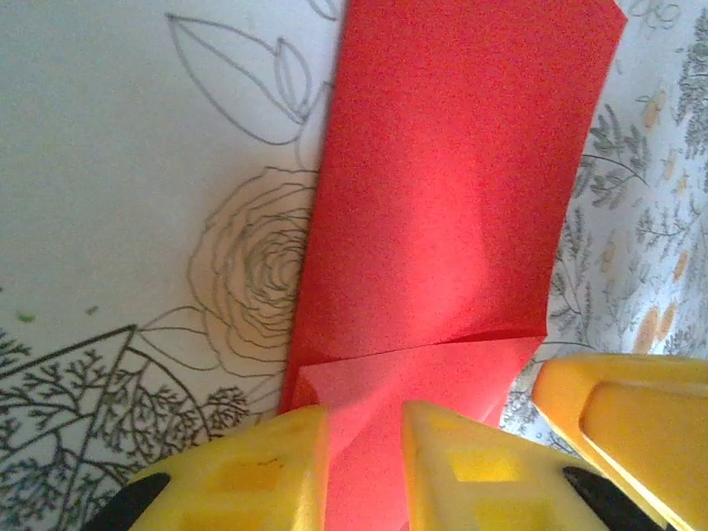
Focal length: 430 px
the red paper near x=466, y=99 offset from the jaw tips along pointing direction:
0.039 m.
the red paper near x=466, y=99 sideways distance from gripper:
Right: 0.024 m.
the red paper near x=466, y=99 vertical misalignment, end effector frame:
Up: 0.063 m.
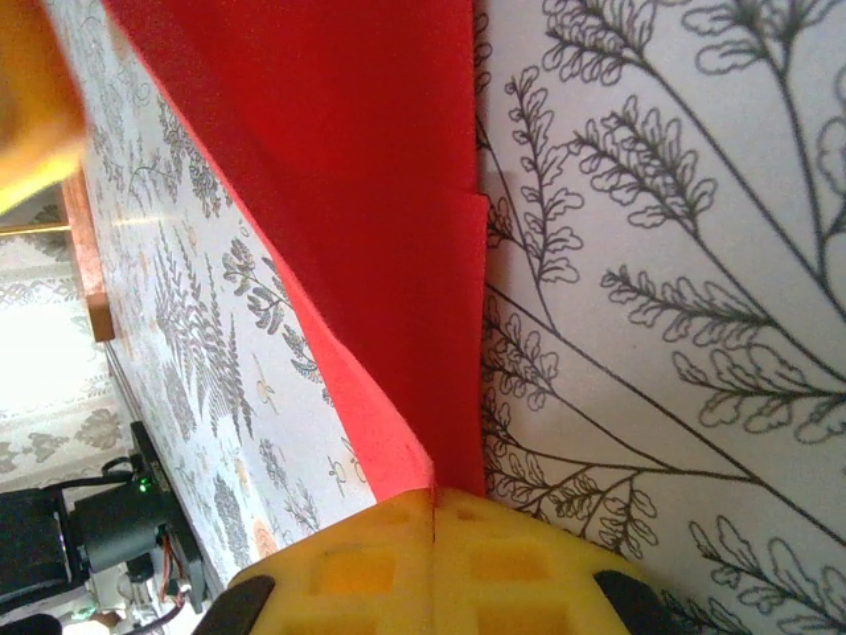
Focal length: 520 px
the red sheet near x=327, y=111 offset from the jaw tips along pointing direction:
0.015 m.
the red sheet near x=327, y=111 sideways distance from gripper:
Left: 0.016 m.
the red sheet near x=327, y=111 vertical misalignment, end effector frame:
Up: 0.067 m.
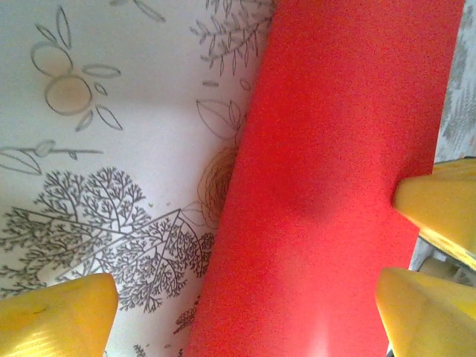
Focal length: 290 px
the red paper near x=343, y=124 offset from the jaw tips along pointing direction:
0.048 m.
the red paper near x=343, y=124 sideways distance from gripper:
Right: 0.040 m.
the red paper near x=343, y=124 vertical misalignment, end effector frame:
Up: 0.040 m.
